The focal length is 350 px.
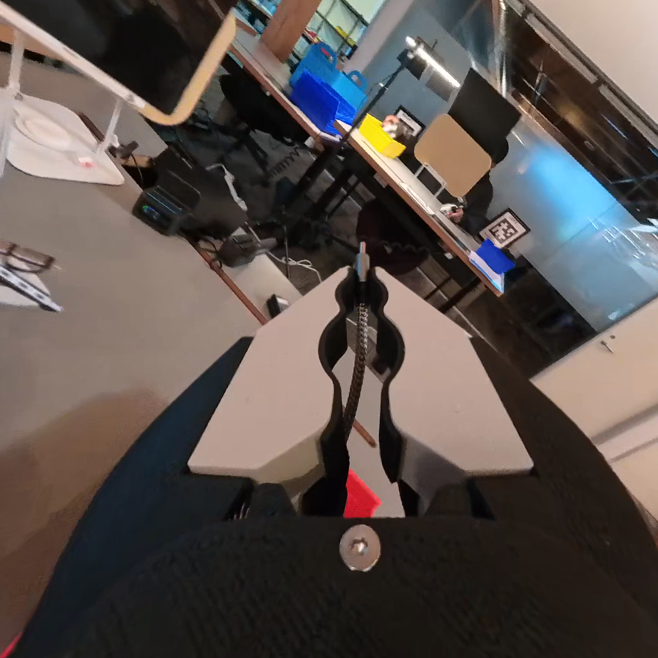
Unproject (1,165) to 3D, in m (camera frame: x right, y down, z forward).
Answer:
(-0.375, -0.193, 0.437)

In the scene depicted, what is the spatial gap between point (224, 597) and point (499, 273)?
206.6 centimetres

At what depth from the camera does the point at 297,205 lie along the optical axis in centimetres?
224.1

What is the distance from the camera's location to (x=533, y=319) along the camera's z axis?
12.040ft

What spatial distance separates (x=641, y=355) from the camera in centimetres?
328.3

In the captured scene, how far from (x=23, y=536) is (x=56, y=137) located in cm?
64.3

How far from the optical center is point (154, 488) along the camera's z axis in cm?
6.7

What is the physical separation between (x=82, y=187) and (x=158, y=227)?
129 mm

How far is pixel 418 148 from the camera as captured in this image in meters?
1.618

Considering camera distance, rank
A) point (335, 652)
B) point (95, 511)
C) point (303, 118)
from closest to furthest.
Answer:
1. point (335, 652)
2. point (95, 511)
3. point (303, 118)

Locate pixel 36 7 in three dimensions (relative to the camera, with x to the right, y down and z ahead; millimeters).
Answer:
(-418, -469, 521)

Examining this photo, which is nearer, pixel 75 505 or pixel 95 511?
pixel 95 511

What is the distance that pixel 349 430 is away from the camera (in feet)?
0.539

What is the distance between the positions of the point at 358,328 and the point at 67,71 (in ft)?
3.536

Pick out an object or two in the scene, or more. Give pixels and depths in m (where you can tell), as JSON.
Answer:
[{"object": "grey table", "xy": [92, 328], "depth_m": 0.497}, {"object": "hub", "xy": [1, 273], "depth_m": 0.352}, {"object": "braided cable", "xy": [359, 364]}]

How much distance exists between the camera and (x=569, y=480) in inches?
2.38

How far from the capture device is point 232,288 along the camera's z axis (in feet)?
2.336

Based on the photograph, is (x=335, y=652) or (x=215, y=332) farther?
(x=215, y=332)
